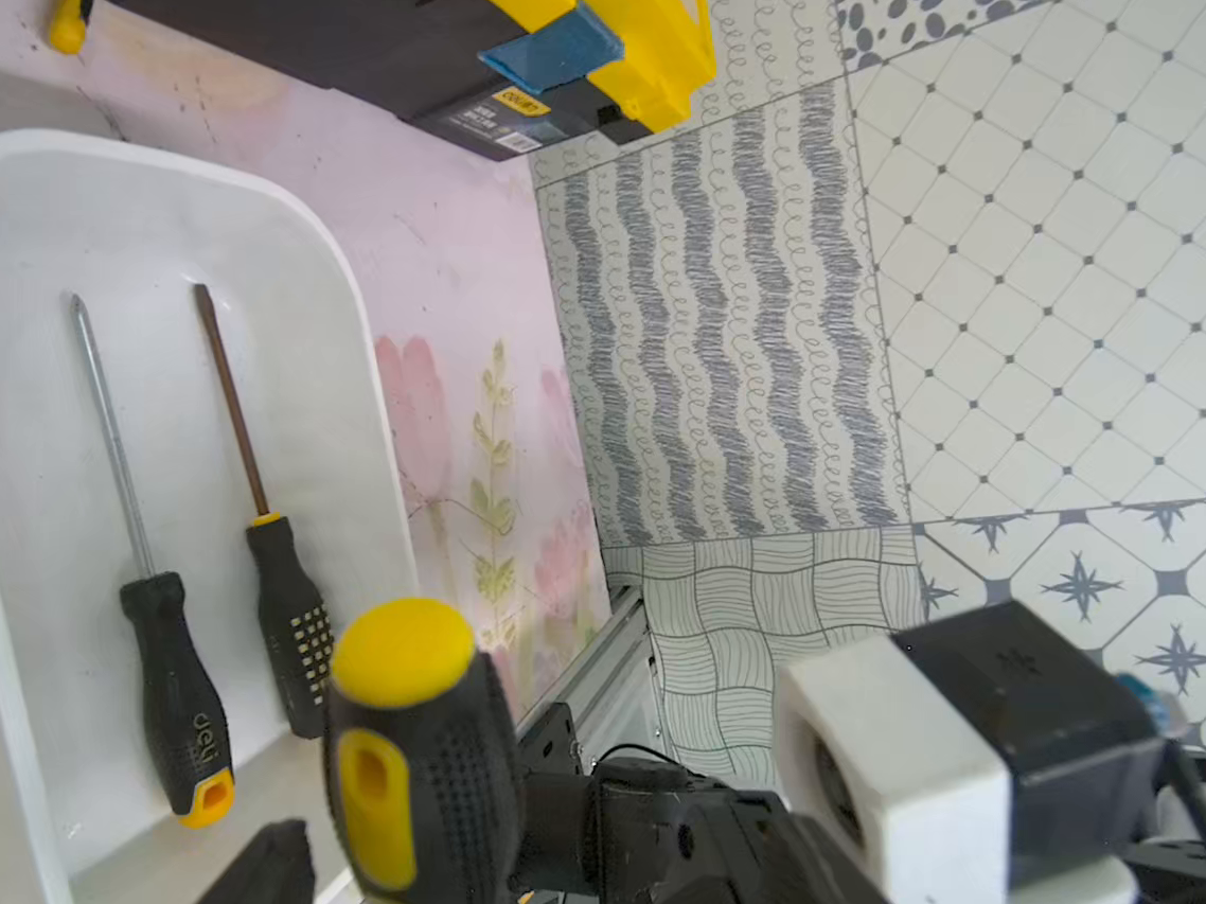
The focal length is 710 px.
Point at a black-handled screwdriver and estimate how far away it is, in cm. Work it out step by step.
Location: (180, 701)
Endpoints: (78, 297), (210, 824)
Size in pixels = √((210 − 78)² + (824 − 297)²) = 543 px
True size ≈ 18.8 cm
Distance = focal length × true size ÷ size in pixels = 710 × 18.8 ÷ 543 = 24.6 cm
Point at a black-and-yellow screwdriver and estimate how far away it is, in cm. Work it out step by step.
Location: (420, 731)
Endpoints: (347, 855), (520, 834)
Size in pixels = √((520 − 347)² + (855 − 834)²) = 174 px
True size ≈ 2.2 cm
Distance = focal length × true size ÷ size in pixels = 710 × 2.2 ÷ 174 = 9.0 cm
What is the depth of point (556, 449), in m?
0.619
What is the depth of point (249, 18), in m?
0.316
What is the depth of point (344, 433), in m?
0.320
